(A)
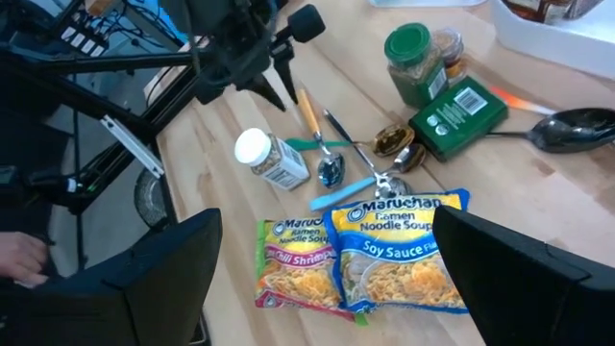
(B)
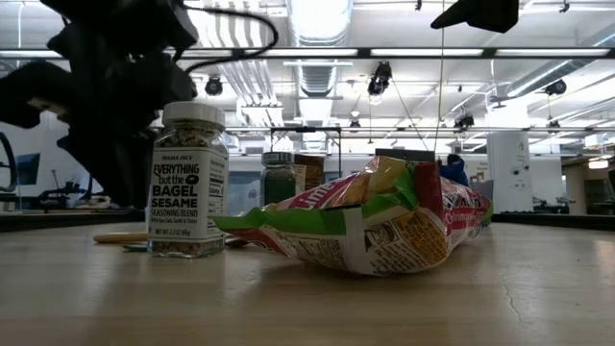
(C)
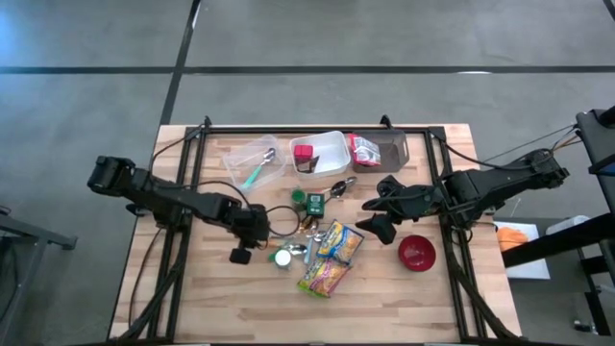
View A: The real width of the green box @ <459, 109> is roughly 82 millimeters.
